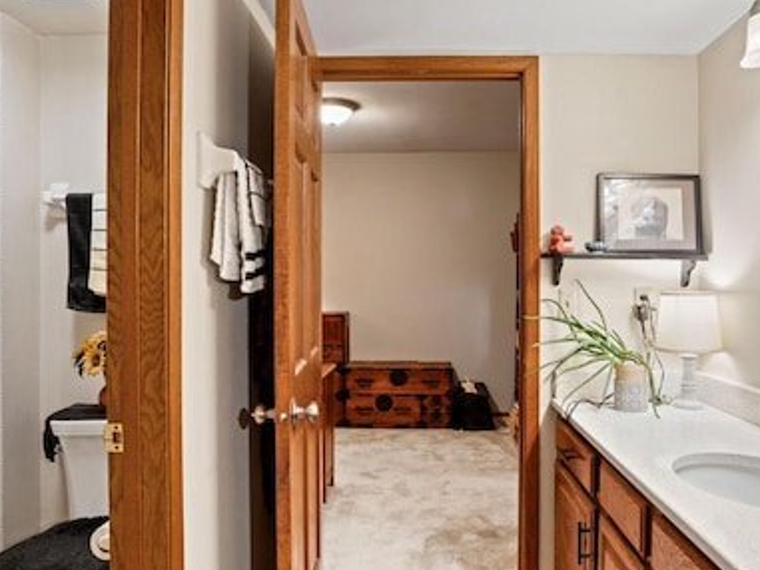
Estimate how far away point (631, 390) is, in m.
1.981
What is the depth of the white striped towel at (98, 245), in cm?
190.4
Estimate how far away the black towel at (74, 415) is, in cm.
207.9
